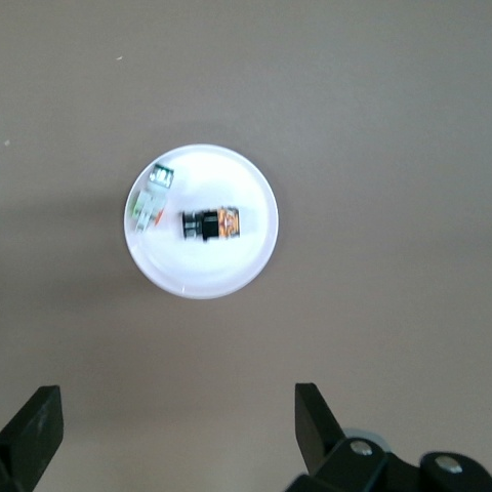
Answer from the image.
To bring the tool in line with the small white-and-green component, nudge it left.
Measured left/right from the fingertips, the small pink plate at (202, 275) sits 1.2 cm to the right.
In the camera picture, the vertical way to aim at the small white-and-green component is up.
From the current fingertip position, the orange switch is reached by moving 2.4 cm to the right, 5.3 cm up and 31.5 cm forward.
